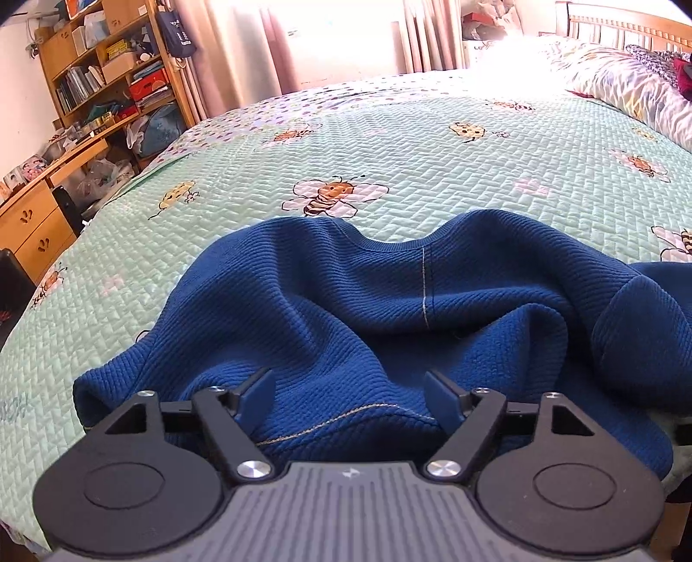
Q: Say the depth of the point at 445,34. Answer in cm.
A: 172.4 cm
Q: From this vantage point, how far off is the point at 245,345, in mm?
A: 168 mm
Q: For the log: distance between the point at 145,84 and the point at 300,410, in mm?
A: 2348 mm
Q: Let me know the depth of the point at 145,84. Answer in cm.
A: 144.5 cm
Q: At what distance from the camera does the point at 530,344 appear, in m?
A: 0.154 m
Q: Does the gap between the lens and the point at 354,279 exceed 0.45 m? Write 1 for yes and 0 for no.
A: 0
